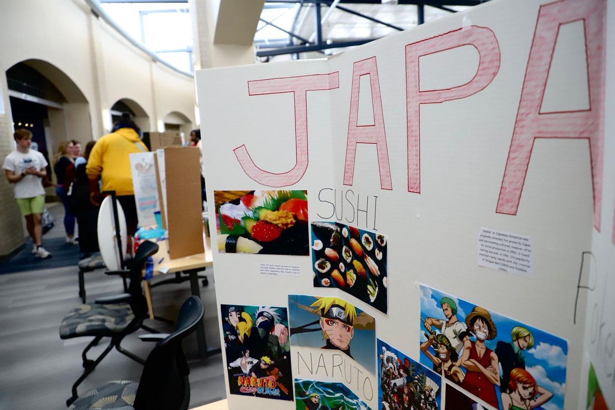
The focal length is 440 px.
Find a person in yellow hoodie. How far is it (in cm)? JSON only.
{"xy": [116, 166], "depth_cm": 320.3}
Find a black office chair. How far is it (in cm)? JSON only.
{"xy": [110, 316], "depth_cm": 224.1}
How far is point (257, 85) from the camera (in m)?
1.110
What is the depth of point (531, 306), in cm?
79.3
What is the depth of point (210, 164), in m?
1.172
